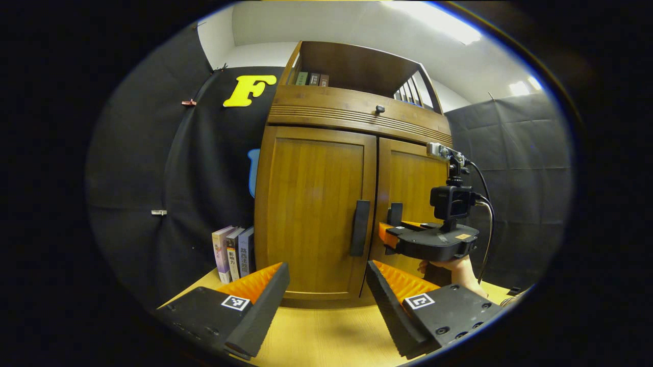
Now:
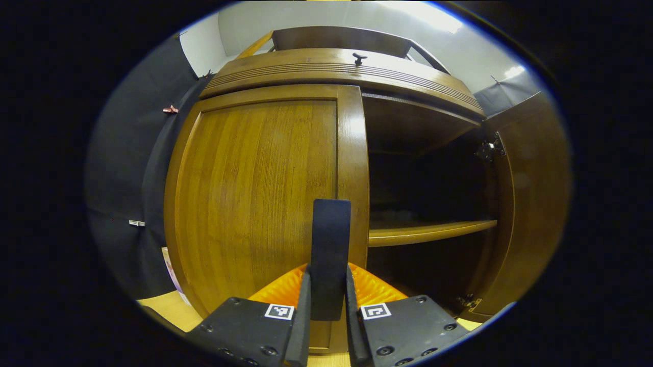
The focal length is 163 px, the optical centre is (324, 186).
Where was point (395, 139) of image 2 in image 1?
hidden
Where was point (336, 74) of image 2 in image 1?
[365, 125]
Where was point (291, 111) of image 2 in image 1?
[340, 151]
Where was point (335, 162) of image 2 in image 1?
[360, 180]
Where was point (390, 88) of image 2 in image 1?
[391, 137]
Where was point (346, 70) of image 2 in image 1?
[371, 121]
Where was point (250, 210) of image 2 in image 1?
[321, 200]
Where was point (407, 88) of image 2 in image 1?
[401, 137]
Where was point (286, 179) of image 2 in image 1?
[339, 186]
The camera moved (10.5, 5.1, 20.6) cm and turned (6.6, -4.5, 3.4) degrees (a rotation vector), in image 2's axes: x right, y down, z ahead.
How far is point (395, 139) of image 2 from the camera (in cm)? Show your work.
In image 1: hidden, so can't triangulate
Estimated depth ≈ 35.7 cm
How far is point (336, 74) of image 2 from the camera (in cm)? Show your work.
In image 1: (365, 125)
Lens distortion: too large to triangulate
Estimated depth ≈ 18.8 cm
